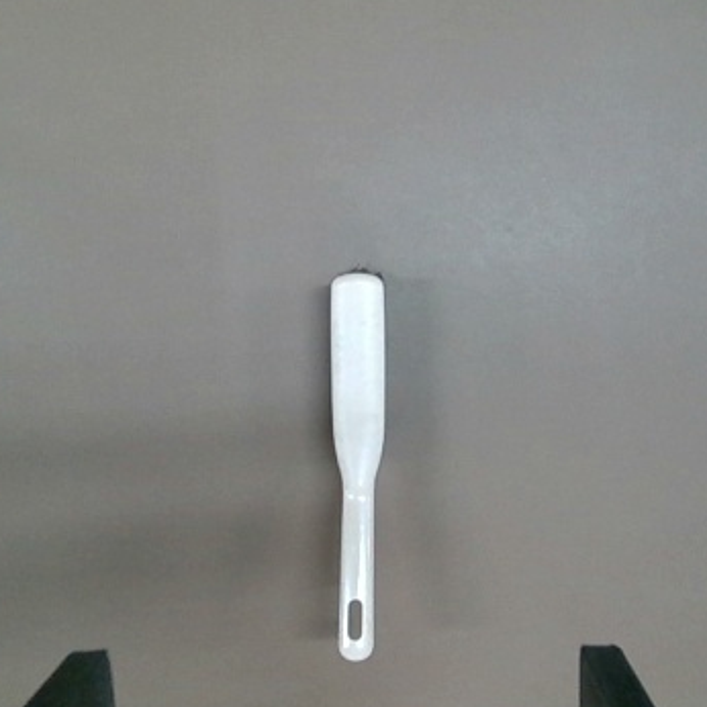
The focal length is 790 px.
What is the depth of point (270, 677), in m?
0.649
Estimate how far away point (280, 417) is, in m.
0.631
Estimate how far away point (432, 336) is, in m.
0.628
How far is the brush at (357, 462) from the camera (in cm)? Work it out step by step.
Actual size: about 28.8 cm
Opposite edges: (357, 272), (357, 661)
Size in pixels = 661 - 272 = 389 px
Depth = focal length * actual size / size in pixels = 790 * 28.8 / 389 = 58.5 cm
